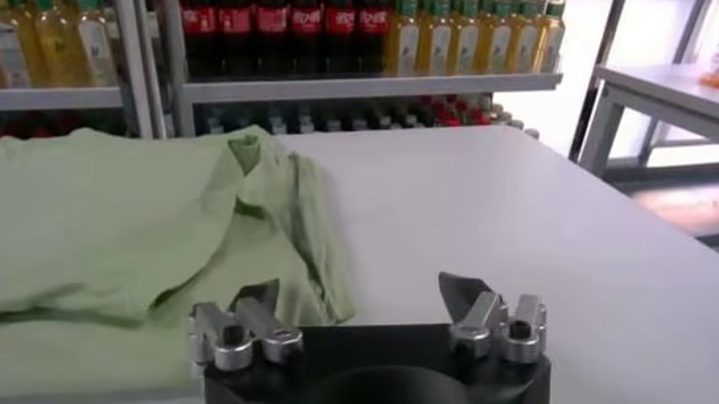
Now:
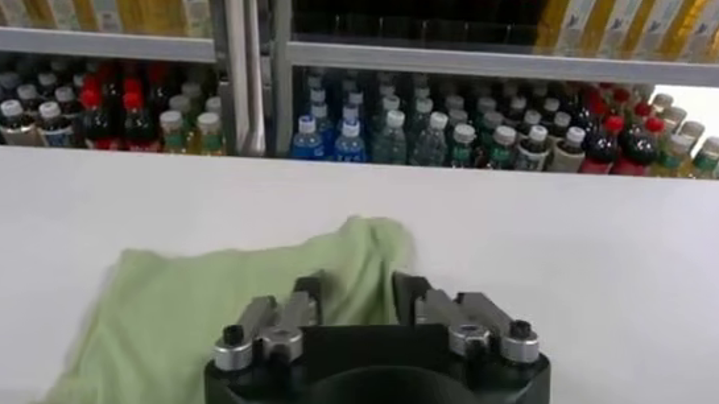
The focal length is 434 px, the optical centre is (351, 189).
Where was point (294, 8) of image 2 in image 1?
[187, 57]
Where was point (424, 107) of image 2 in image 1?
[307, 129]
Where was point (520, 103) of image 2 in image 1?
[386, 120]
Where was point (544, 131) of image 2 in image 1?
hidden
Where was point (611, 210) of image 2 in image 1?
[385, 138]
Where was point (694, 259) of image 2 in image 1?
[425, 153]
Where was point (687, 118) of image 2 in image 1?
[513, 118]
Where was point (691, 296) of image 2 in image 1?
[417, 167]
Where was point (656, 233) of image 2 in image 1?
[408, 145]
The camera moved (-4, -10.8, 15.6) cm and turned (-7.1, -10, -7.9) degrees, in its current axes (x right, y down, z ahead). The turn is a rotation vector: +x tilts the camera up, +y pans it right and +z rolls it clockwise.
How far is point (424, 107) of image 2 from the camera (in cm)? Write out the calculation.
Match in image 1: (307, 129)
Lens distortion: small
Without the rotation = (307, 129) rotated by (7.1, 10, 7.9) degrees = (395, 73)
Disparity in y = 73 - 107 = -34 px
Pixels from centre = 73 - 189 = -116 px
Depth = (focal length * move down - pixels from centre * move ahead) / disparity = (434 * (-10.8) - (-116) * 15.6) / (-34) = (-4687.2 - (-1809.6)) / (-34) = -2877.6 / (-34) = 84.6 cm
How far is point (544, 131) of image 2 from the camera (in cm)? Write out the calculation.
Match in image 1: hidden, so can't triangulate
Depth by eye ≈ 81.1 cm
